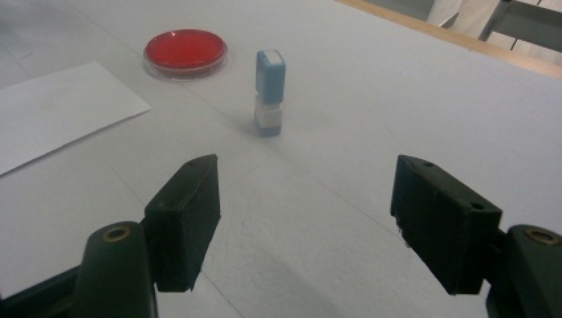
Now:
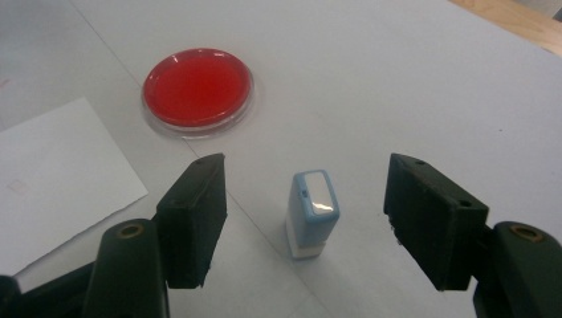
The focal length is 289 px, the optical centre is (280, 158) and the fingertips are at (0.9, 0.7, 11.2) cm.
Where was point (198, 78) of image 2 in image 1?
[185, 45]
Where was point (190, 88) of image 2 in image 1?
[179, 49]
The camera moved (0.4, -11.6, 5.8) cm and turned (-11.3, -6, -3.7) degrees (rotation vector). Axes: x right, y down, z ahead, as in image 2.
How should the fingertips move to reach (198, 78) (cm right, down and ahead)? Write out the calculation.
Same point in image 1: (185, 45)
Lens distortion: small
Without the rotation = (185, 45) rotated by (11.3, 6, 3.7) degrees = (219, -28)
Disparity in y = -28 − 78 = -106 px
Pixels from centre = -28 − 158 = -186 px
Depth = (focal length × move down − pixels from centre × move ahead) ÷ disparity = (289 × (-11.6) − (-186) × 5.8) ÷ (-106) = (-3352.4 − (-1078.8)) ÷ (-106) = -2273.6 ÷ (-106) = 21.4 cm
Right of the camera = (x − centre x) × depth ÷ focal length = (198 − 280) × 21.4 ÷ 289 = -6.1 cm
Down from the camera = (y − centre y) × depth ÷ focal length = (78 − 158) × 21.4 ÷ 289 = -5.9 cm
From the fingertips = (right, down, depth) − fingertips = (-6.1, -5.9, 21.4) − (0.9, 0.7, 11.2) = (-7.0, -6.6, 10.2) cm
Between the fingers? no
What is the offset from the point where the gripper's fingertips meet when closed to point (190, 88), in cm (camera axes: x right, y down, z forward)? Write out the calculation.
Same point in image 1: (179, 49)
Lens distortion: small
Without the rotation = (179, 49) rotated by (11.3, 6, 3.7) degrees = (213, -24)
Disparity in y = -24 − 88 = -112 px
Pixels from centre = -24 − 158 = -182 px
Depth = (focal length × move down − pixels from centre × move ahead) ÷ disparity = (289 × (-11.6) − (-182) × 5.8) ÷ (-112) = (-3352.4 − (-1055.6)) ÷ (-112) = -2296.8 ÷ (-112) = 20.5 cm
Right of the camera = (x − centre x) × depth ÷ focal length = (190 − 280) × 20.5 ÷ 289 = -6.4 cm
Down from the camera = (y − centre y) × depth ÷ focal length = (88 − 158) × 20.5 ÷ 289 = -5.0 cm
From the fingertips = (right, down, depth) − fingertips = (-6.4, -5.0, 20.5) − (0.9, 0.7, 11.2) = (-7.3, -5.7, 9.3) cm
Between the fingers? no
